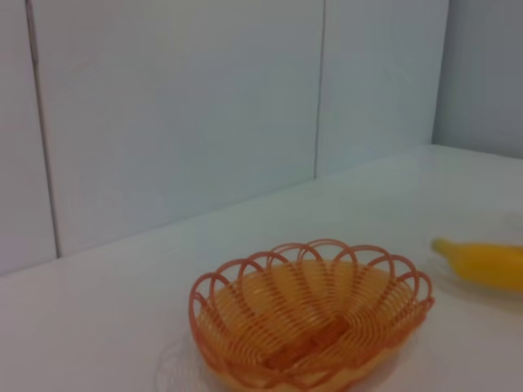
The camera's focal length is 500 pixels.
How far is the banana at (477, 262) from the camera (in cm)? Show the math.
Physical size ≈ 3.3 cm
Endpoints: (475, 282), (479, 243)
Size in pixels = √((479 - 475)² + (282 - 243)²) = 39 px
Depth = focal length · physical size / size in pixels = 500 · 3.3 / 39 = 42.3 cm
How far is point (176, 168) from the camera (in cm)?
53.9
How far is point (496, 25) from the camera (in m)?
0.872
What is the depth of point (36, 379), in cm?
31.1
